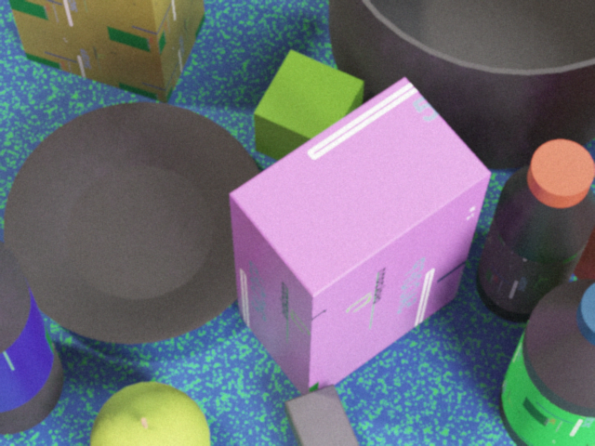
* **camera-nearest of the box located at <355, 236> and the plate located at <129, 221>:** box
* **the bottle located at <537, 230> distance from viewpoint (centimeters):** 72.7
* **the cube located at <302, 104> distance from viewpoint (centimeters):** 83.0
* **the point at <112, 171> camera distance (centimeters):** 85.9
